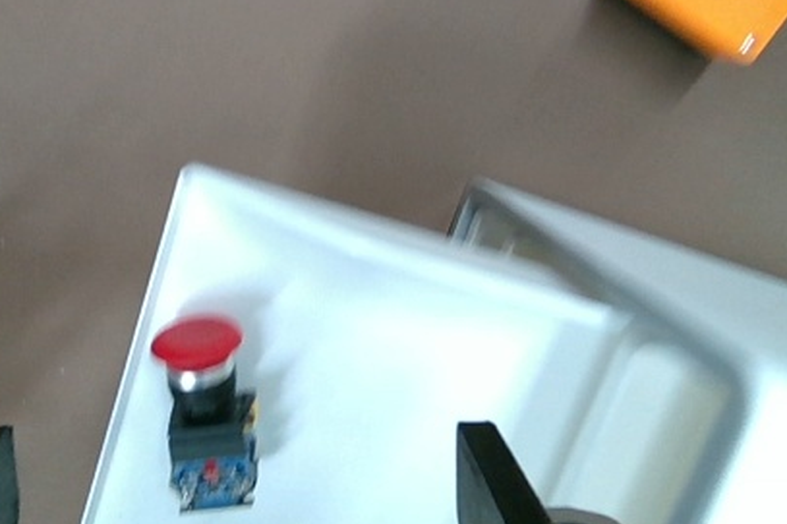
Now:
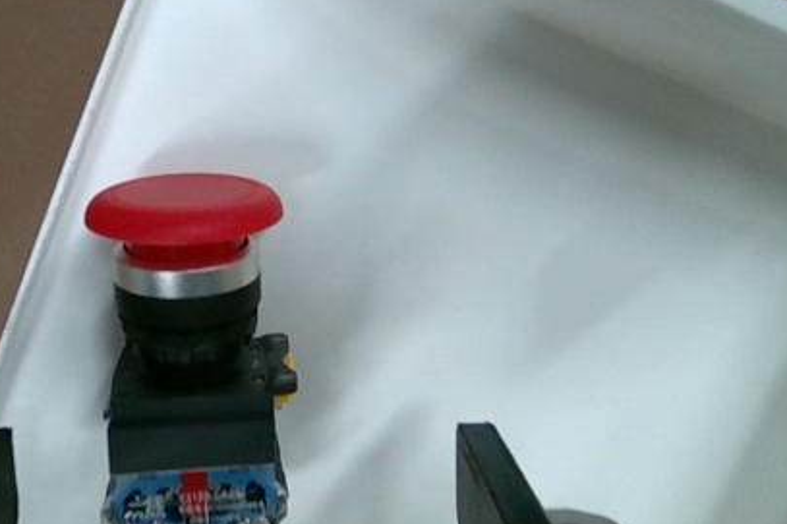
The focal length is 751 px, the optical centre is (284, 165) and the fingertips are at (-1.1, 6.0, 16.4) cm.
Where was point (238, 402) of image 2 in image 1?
[228, 427]
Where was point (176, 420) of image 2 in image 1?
[202, 440]
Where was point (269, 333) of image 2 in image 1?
[244, 391]
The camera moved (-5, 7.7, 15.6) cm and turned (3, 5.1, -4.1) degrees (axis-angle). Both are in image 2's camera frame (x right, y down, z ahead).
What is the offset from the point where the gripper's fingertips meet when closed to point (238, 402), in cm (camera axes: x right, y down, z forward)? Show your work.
In image 1: (228, 427)
Lens distortion: small
Corrected for the turn = (228, 427) rotated by (-3, -5.1, 4.1) degrees = (138, 468)
Disparity in x = 138 − 238 = -100 px
Pixels from centre = 138 − 284 = -146 px
Depth = (focal length × move right − pixels from centre × move ahead) ÷ disparity = (751 × (-5) − (-146) × 15.6) ÷ (-100) = (-3755 − (-2277.6)) ÷ (-100) = -1477.4 ÷ (-100) = 14.8 cm
Right of the camera = (x − centre x) × depth ÷ focal length = (238 − 284) × 14.8 ÷ 751 = -0.9 cm
Down from the camera = (y − centre y) × depth ÷ focal length = (402 − 165) × 14.8 ÷ 751 = 4.7 cm
Offset = (right, down, depth) − fingertips = (-0.9, 4.7, 14.8) − (-1.1, 6.0, 16.4) = (0.2, -1.3, -1.6) cm
If I closed now, would that point be between the fingertips? maybe
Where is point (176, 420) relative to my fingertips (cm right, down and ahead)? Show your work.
In image 1: (202, 440)
Lens distortion: too large to triangulate
Estimated depth ≈ 14.6 cm
Right of the camera = (x − centre x) × depth ÷ focal length = (176 − 284) × 14.6 ÷ 751 = -2.1 cm
Down from the camera = (y − centre y) × depth ÷ focal length = (420 − 165) × 14.6 ÷ 751 = 5.0 cm
Offset = (right, down, depth) − fingertips = (-2.1, 5.0, 14.6) − (-1.1, 6.0, 16.4) = (-1.0, -1.0, -1.8) cm
If I closed now, would that point be between the fingertips? maybe
